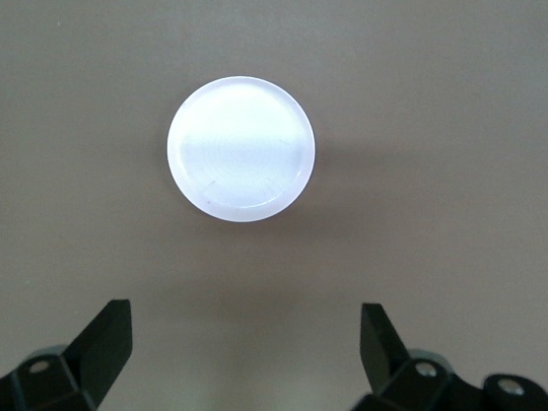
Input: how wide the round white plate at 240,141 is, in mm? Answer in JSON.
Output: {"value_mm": 184}
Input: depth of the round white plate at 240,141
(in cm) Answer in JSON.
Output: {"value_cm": 50.1}
